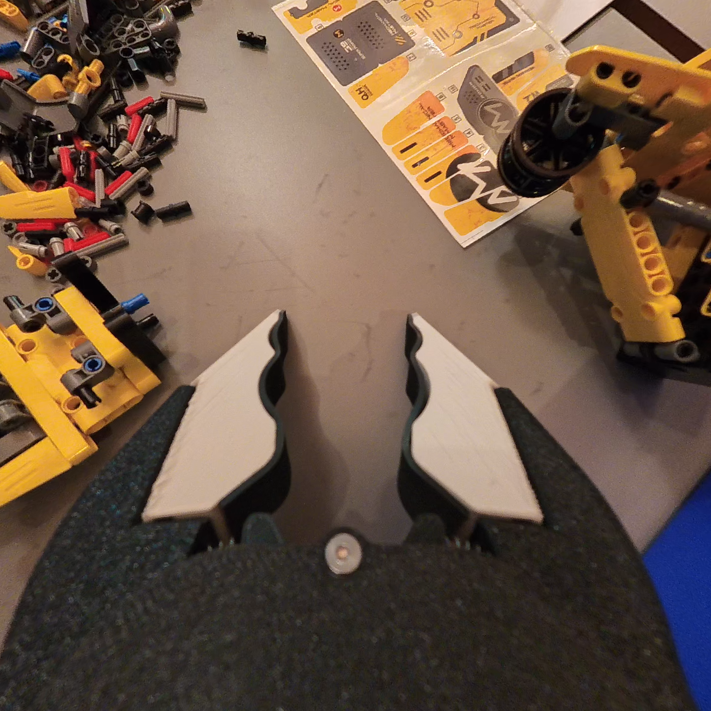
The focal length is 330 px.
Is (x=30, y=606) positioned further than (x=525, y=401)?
No

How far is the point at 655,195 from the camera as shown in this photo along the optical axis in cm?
10.5

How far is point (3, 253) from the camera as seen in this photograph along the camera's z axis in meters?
0.154

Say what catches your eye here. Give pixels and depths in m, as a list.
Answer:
- yellow sub-assembly [47, 378]: 0.127 m
- black wheel [546, 148]: 0.117 m
- sticker sheet [425, 85]: 0.181 m

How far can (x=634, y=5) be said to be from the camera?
200 millimetres

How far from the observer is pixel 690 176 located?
122 millimetres

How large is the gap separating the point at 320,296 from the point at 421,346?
0.215 ft

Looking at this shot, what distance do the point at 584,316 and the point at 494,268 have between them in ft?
0.160

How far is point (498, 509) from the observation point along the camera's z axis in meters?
0.064

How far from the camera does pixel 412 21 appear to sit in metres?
0.188

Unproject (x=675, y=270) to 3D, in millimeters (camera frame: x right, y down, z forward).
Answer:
(134, -36, 137)

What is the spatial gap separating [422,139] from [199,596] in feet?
0.682

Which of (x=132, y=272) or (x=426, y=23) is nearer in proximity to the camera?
(x=132, y=272)

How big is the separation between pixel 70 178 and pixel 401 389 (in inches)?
7.62

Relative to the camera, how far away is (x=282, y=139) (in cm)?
17.3

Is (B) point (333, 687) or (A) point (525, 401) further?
(A) point (525, 401)

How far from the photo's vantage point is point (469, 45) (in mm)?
186

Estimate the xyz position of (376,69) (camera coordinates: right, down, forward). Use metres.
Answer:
(0.012, -0.166, 0.183)
